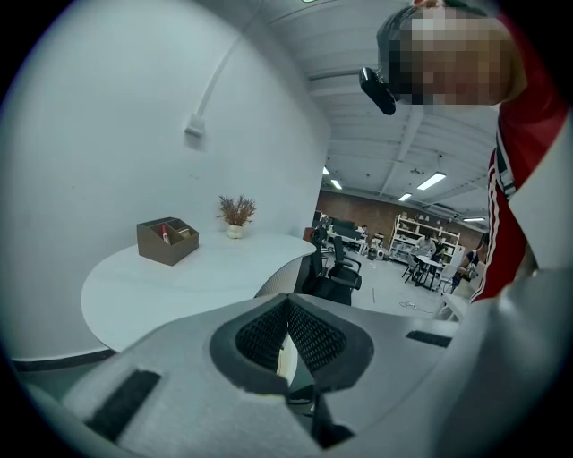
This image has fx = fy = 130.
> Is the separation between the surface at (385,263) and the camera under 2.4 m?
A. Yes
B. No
B.
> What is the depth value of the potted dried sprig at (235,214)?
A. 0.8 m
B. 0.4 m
A.
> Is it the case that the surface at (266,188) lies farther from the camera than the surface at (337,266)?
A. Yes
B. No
B.
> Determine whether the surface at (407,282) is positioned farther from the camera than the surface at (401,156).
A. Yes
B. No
A.
